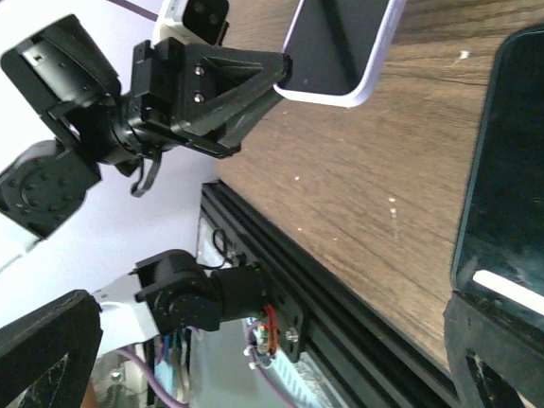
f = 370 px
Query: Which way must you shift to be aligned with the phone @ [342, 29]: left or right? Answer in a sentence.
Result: From the hand's current position, the phone @ [342, 29] is to the right.
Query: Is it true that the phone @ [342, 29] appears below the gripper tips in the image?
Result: No.
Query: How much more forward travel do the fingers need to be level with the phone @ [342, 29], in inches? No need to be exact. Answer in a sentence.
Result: Depth-wise, along the approach, the phone @ [342, 29] lies in front of the fingers by 6 inches.
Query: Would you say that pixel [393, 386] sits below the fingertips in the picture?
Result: Yes.
